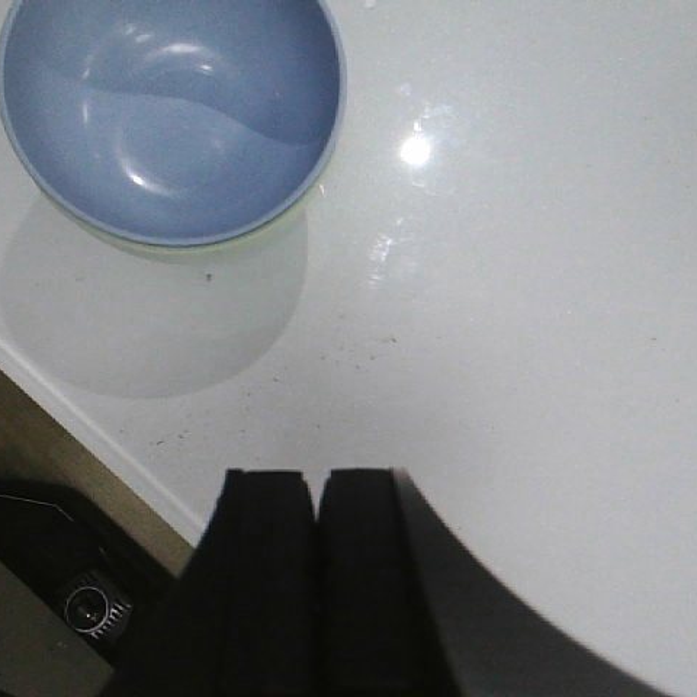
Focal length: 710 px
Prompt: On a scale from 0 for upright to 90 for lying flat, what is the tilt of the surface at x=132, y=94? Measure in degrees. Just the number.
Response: 66

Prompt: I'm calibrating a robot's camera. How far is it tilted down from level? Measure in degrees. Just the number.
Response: 73

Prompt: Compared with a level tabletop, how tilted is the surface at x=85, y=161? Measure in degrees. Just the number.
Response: 52

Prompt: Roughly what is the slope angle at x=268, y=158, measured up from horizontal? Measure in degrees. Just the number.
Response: 31

